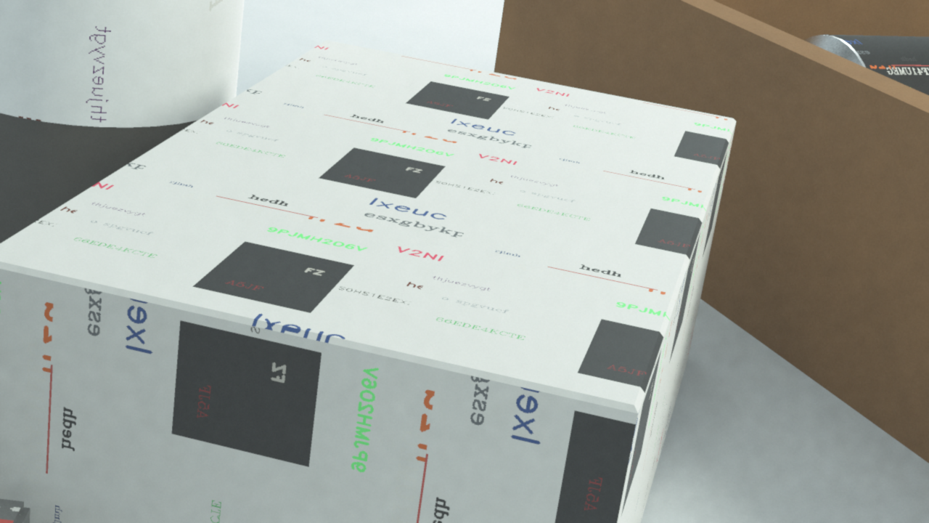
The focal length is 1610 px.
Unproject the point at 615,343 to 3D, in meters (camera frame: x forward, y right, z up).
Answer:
(0.247, 0.023, -0.013)

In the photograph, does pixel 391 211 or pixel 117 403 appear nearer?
pixel 117 403

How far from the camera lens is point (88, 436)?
0.251m

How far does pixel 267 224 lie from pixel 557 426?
2.79 inches

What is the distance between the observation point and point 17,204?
393 millimetres

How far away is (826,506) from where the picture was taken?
342 millimetres

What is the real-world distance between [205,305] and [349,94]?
12.5cm

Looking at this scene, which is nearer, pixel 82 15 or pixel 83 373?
pixel 83 373

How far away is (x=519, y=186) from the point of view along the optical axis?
0.313 meters

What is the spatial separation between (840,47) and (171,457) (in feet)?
1.089

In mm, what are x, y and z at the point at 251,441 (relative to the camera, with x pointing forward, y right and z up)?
(244, -32, -27)

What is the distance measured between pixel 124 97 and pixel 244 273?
5.74 inches

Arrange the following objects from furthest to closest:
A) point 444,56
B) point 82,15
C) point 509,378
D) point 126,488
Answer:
point 444,56 > point 82,15 > point 126,488 > point 509,378

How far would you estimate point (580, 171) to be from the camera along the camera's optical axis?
0.327 m

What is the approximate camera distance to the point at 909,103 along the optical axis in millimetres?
369

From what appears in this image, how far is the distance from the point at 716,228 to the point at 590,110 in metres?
0.080

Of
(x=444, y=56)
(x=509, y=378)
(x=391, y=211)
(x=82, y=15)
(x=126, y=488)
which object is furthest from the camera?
(x=444, y=56)

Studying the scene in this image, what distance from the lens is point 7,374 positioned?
25.0 centimetres

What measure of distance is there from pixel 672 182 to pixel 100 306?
13.1 centimetres

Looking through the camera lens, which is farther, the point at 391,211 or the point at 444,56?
the point at 444,56

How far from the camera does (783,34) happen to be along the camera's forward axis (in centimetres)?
42.2

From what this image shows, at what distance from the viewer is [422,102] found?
1.178 feet

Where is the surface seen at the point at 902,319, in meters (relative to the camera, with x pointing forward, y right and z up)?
(0.373, 0.101, -0.014)
